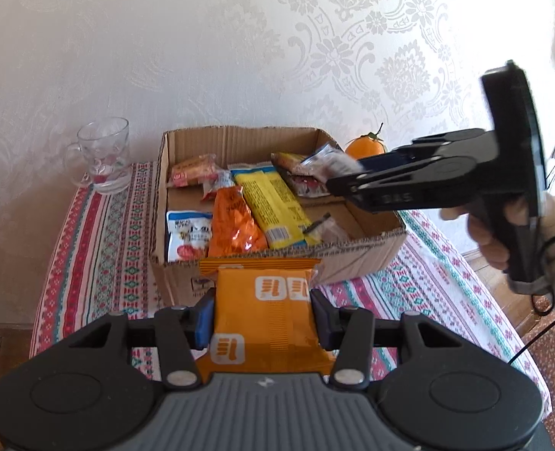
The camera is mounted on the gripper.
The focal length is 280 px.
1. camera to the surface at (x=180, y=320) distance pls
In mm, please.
about 96 mm
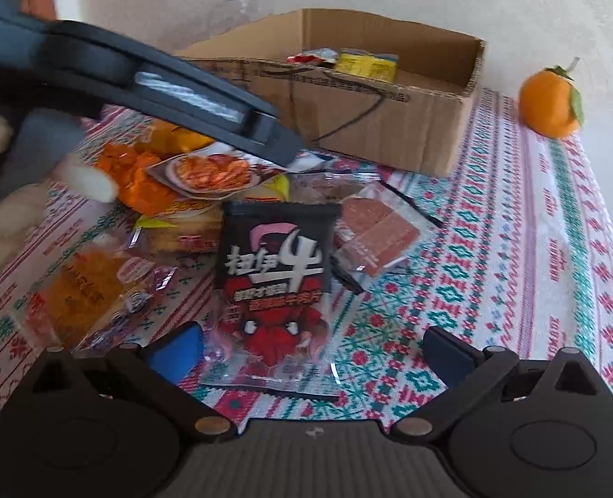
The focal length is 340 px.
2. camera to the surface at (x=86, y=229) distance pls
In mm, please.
about 204 mm
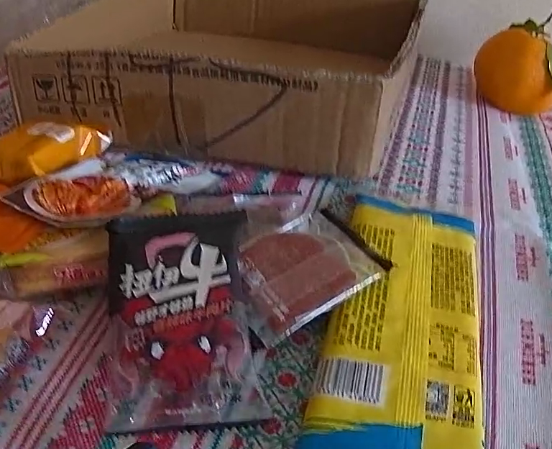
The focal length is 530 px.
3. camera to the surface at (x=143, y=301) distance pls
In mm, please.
about 190 mm
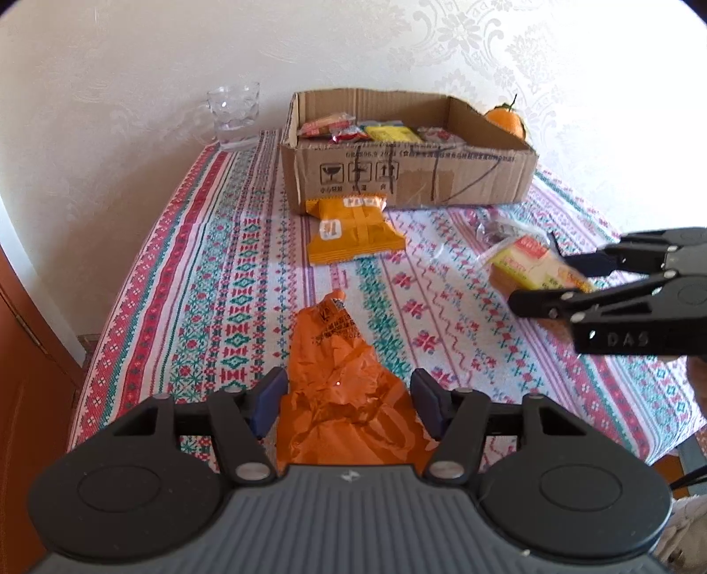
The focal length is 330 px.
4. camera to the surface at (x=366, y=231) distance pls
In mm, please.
about 239 mm
